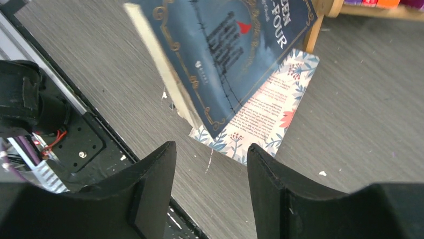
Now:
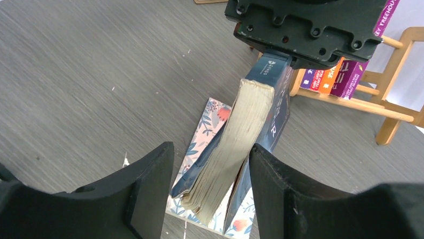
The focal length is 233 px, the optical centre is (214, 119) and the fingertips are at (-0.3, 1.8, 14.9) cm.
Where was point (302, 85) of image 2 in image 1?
[348, 0]
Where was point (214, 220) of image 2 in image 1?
[233, 150]
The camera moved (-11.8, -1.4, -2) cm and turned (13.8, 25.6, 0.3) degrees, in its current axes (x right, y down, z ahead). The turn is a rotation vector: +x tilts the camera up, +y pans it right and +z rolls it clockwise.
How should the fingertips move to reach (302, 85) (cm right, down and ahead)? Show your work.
In image 1: (348, 0)
Lens distortion: small
Corrected for the turn = (348, 0) rotated by (-13.8, -25.6, -0.3) degrees = (226, 74)
Parallax in x = 226 − 302 = -76 px
Pixels from centre = 226 − 214 = 12 px
Depth = (focal length × move right − pixels from centre × move ahead) ÷ parallax = (233 × (-11.8) − 12 × (-2)) ÷ (-76) = (-2749.4 − (-24)) ÷ (-76) = -2725.4 ÷ (-76) = 35.9 cm
Right of the camera = (x − centre x) × depth ÷ focal length = (302 − 214) × 35.9 ÷ 233 = 13.6 cm
Down from the camera = (y − centre y) × depth ÷ focal length = (85 − 119) × 35.9 ÷ 233 = -5.2 cm
From the fingertips = (right, down, depth) − fingertips = (13.6, -5.2, 35.9) − (-0.3, 1.8, 14.9) = (13.9, -7.0, 21.0) cm
If I closed now, would that point be between the fingertips? no
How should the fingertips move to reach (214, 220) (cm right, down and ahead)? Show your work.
In image 1: (233, 150)
Lens distortion: small
Corrected for the turn = (233, 150) rotated by (-13.8, -25.6, -0.3) degrees = (122, 216)
Parallax in x = 122 − 214 = -92 px
Pixels from centre = 122 − 214 = -92 px
Depth = (focal length × move right − pixels from centre × move ahead) ÷ parallax = (233 × (-11.8) − (-92) × (-2)) ÷ (-92) = (-2749.4 − 184) ÷ (-92) = -2933.4 ÷ (-92) = 31.9 cm
Right of the camera ≈ -0.1 cm
Down from the camera ≈ 13.9 cm
From the fingertips = (right, down, depth) − fingertips = (-0.1, 13.9, 31.9) − (-0.3, 1.8, 14.9) = (0.2, 12.1, 17.0) cm
If I closed now, would that point be between the fingertips? no
